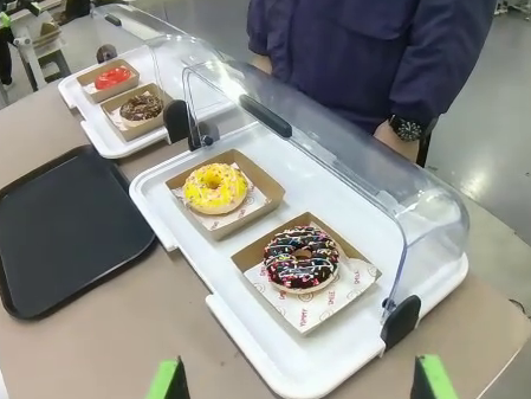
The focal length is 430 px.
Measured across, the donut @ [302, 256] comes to 3.6in.
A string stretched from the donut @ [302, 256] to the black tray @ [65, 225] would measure 15.5in.
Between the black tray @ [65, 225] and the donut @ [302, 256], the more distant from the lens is the black tray.
